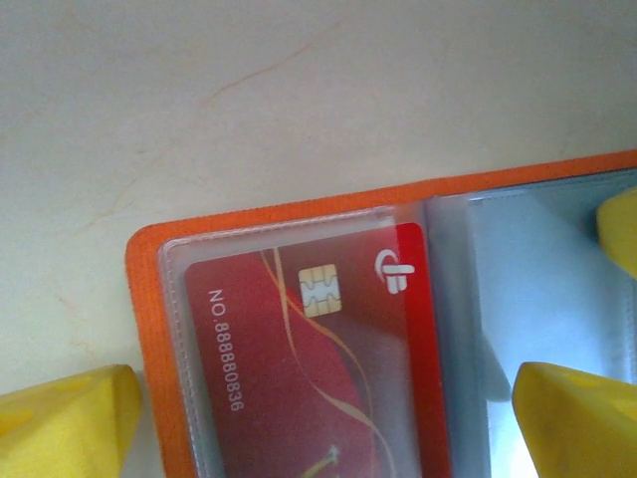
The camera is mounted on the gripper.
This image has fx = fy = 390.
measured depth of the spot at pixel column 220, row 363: 3.4 inches
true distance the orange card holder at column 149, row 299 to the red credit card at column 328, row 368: 1.8 inches
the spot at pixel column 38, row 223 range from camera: 3.8 inches
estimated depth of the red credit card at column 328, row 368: 3.6 inches
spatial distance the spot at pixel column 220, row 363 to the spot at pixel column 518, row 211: 3.3 inches
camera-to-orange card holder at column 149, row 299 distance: 3.7 inches
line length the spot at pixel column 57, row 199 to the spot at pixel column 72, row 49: 1.4 inches
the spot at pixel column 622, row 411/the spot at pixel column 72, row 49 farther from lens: the spot at pixel column 72, row 49
